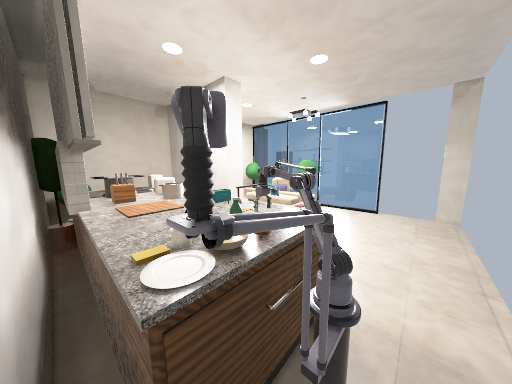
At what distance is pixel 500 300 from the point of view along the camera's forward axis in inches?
72.01

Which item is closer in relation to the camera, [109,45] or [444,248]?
[109,45]

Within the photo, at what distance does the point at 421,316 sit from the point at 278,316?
1490 millimetres

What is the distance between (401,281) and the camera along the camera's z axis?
2.139 meters

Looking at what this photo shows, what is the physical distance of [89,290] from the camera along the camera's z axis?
6.702ft

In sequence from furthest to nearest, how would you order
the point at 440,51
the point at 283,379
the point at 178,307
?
the point at 440,51 > the point at 283,379 > the point at 178,307

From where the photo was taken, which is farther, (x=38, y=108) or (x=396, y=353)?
(x=38, y=108)

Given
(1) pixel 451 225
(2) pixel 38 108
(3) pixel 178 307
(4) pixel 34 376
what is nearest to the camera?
(3) pixel 178 307

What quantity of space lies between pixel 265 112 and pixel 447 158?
4651mm

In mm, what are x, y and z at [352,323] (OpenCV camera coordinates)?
(287, 392, 547)

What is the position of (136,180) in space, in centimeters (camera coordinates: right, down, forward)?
(-306.9, -29.5, 471.5)

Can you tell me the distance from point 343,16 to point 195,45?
73.95 inches

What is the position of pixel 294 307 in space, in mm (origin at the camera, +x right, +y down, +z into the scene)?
(267, 801, 1273)

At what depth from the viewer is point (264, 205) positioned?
2.017 m

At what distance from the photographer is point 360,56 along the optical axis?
111.67 inches

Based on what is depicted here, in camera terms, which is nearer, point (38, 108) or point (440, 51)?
point (440, 51)

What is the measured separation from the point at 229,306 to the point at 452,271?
10.028 ft

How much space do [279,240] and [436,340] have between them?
1.568 meters

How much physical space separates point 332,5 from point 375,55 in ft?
4.515

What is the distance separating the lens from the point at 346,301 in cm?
56.8

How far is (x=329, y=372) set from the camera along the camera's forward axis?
0.605 m

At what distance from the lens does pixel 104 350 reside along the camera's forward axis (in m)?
1.376

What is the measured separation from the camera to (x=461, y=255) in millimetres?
2721
